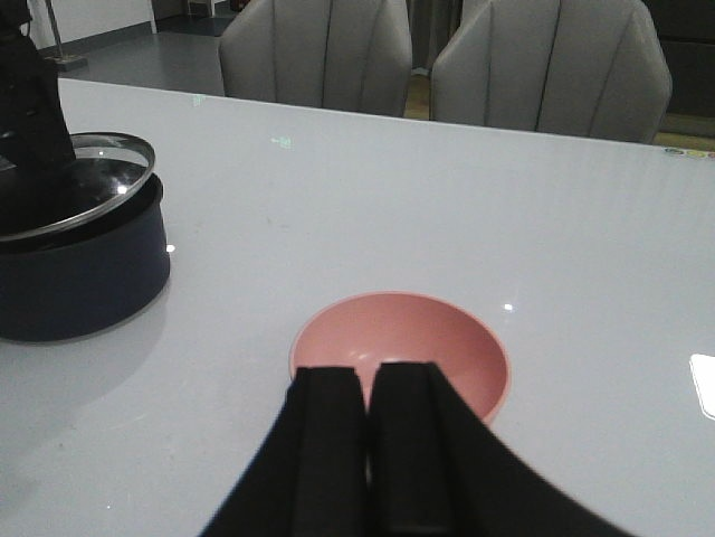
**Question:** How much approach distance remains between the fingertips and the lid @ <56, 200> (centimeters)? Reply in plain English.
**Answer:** In the pointing direction, the distance still to close between the jaws and the lid @ <56, 200> is 30.1 cm.

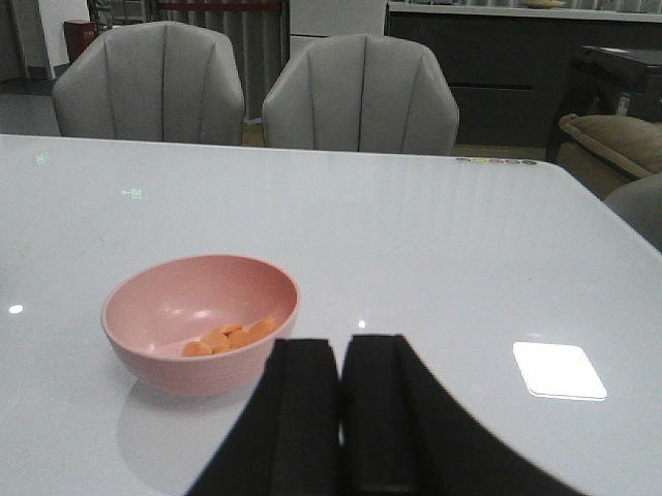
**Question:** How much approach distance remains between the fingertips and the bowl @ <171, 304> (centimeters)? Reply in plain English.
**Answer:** In the pointing direction, the distance still to close between the jaws and the bowl @ <171, 304> is 23.1 cm.

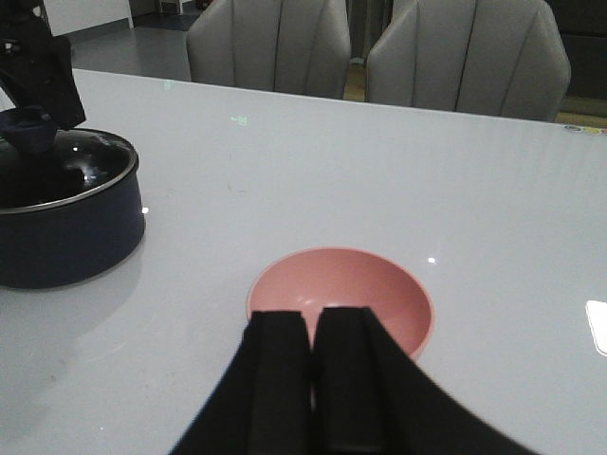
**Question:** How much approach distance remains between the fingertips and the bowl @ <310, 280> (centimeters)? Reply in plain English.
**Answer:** In the pointing direction, the distance still to close between the jaws and the bowl @ <310, 280> is 25.4 cm.

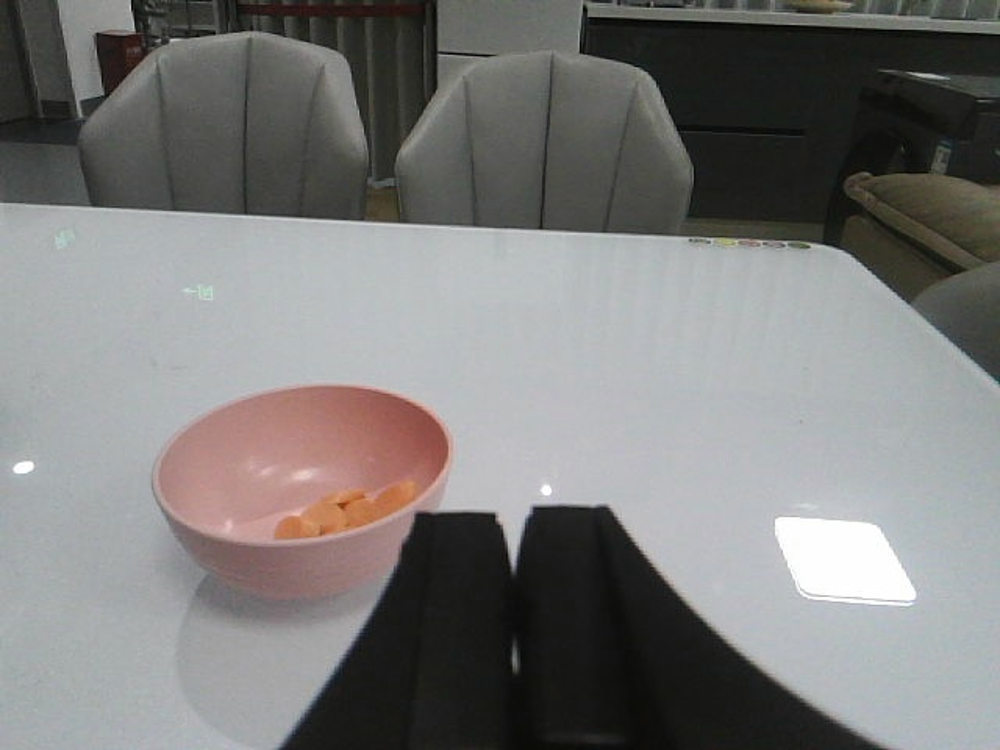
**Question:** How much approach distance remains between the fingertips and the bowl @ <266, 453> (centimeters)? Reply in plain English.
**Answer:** In the pointing direction, the distance still to close between the jaws and the bowl @ <266, 453> is 23.7 cm.

